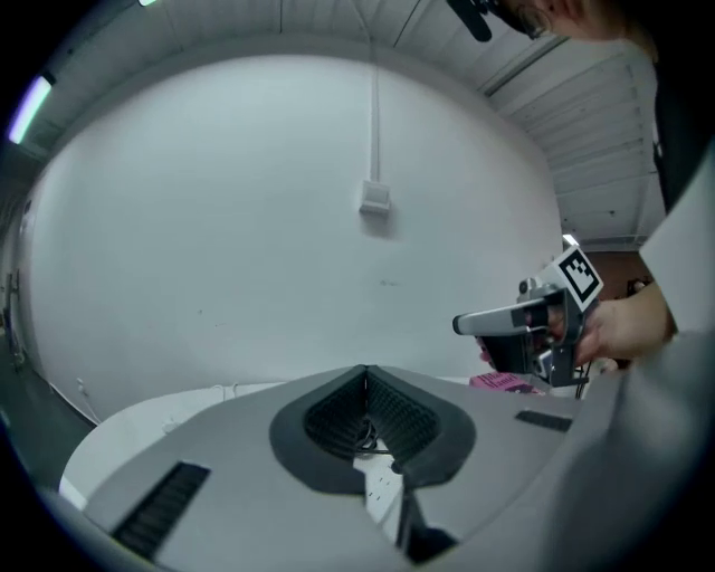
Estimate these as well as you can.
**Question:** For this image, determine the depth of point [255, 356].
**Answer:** 43.8 centimeters

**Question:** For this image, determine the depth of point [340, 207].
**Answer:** 48.3 centimeters

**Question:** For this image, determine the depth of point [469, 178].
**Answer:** 62.1 centimeters

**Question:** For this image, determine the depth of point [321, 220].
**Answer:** 47.1 centimeters

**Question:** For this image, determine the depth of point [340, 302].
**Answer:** 49.9 centimeters

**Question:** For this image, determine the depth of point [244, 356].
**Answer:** 42.9 centimeters

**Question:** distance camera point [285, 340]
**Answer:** 46.1 centimeters

